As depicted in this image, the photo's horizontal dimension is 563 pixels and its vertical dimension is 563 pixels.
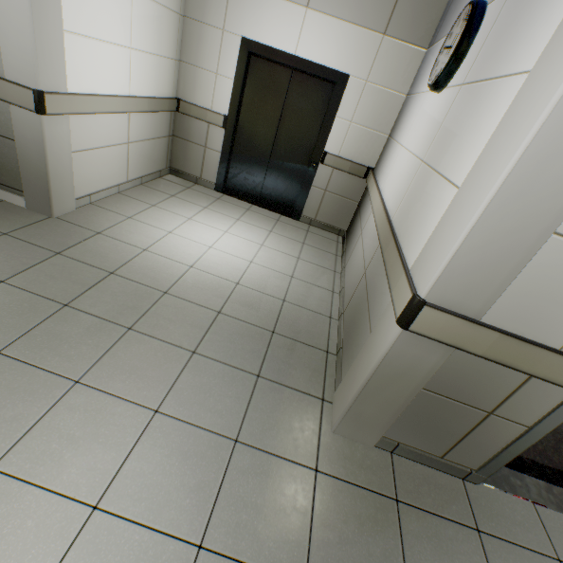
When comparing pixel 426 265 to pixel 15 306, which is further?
pixel 15 306

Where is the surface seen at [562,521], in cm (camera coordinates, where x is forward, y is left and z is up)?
(198, -183, -156)

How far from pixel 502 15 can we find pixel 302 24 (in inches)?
112

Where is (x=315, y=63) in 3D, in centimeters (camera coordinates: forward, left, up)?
(389, -44, 284)

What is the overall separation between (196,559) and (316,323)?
190 cm

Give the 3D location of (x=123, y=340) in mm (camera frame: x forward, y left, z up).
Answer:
(2144, 1103, -413)

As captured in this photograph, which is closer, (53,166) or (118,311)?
(118,311)

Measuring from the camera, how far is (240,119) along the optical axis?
14.9 feet

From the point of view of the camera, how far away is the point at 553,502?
81.6 inches

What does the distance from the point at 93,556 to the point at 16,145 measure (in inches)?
127

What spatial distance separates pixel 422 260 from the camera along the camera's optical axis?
154 centimetres

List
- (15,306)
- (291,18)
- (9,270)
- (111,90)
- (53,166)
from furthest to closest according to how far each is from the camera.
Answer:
(291,18) > (111,90) > (53,166) > (9,270) > (15,306)

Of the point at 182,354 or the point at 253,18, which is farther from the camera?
the point at 253,18

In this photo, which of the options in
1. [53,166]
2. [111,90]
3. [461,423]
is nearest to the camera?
[461,423]

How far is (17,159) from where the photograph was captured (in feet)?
9.39

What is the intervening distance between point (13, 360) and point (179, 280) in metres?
1.31

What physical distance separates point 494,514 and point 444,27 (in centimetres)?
428

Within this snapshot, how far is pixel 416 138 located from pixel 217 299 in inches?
89.2

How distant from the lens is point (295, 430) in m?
1.96

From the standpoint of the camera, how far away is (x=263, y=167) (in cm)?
481

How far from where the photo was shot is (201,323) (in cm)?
249

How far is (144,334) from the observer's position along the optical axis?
2.24 m

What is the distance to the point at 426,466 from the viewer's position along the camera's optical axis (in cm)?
202
